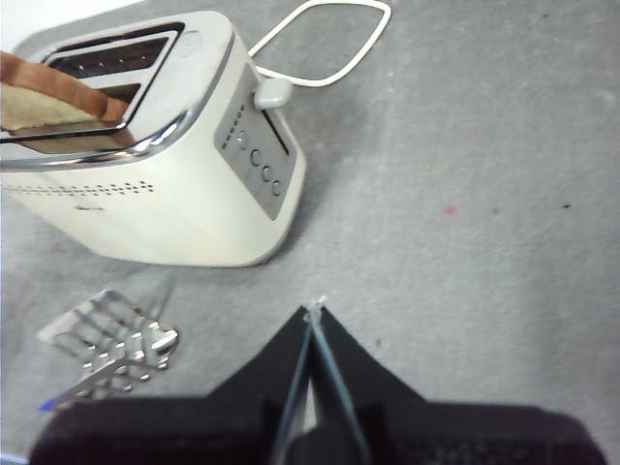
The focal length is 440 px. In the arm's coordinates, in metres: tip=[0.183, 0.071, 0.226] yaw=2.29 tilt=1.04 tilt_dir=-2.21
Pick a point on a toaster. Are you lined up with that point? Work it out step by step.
Toaster: pixel (190, 181)
Spot straight below the gripper: (420, 447)
Offset right in the image ≈ -0.118 m
Offset up in the image ≈ 0.147 m
Image right, in the arm's axes = (cos(yaw), sin(yaw)) = (cos(2.29), sin(2.29)) = (-0.659, 0.752)
Image up, in the arm's axes = (-sin(yaw), cos(yaw)) = (-0.752, -0.659)
Move = offset right * image right + offset up * image up = -0.118 * (-0.659, 0.752) + 0.147 * (-0.752, -0.659) = (-0.033, -0.186) m
Goal = tip + move = (0.183, 0.071) + (-0.033, -0.186) = (0.150, -0.115) m
Length of the move = sqrt((-0.033)^2 + (-0.186)^2) = 0.189 m
Lined up (within 0.02 m)? 0.189 >= 0.02, so no
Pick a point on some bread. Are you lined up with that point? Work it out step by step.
Bread: pixel (42, 96)
Spot straight below the gripper: (420, 447)
Offset right in the image ≈ -0.197 m
Offset up in the image ≈ 0.187 m
Image right, in the arm's axes = (cos(yaw), sin(yaw)) = (cos(2.29), sin(2.29)) = (-0.659, 0.752)
Image up, in the arm's axes = (-sin(yaw), cos(yaw)) = (-0.752, -0.659)
Move = offset right * image right + offset up * image up = -0.197 * (-0.659, 0.752) + 0.187 * (-0.752, -0.659) = (-0.011, -0.271) m
Goal = tip + move = (0.183, 0.071) + (-0.011, -0.271) = (0.172, -0.200) m
Length of the move = sqrt((-0.011)^2 + (-0.271)^2) = 0.271 m
Lined up (within 0.02 m)? 0.271 >= 0.02, so no
